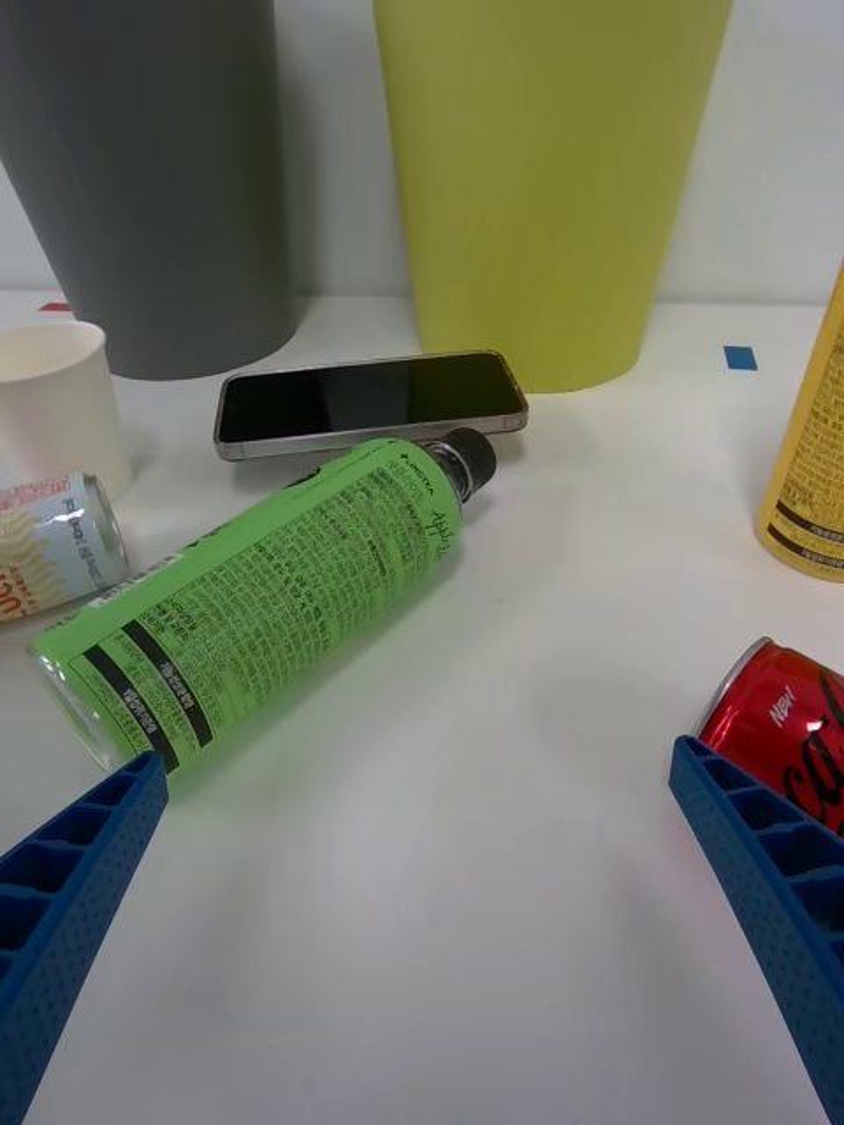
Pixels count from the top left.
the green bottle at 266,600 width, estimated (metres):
0.06
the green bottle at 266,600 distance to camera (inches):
9
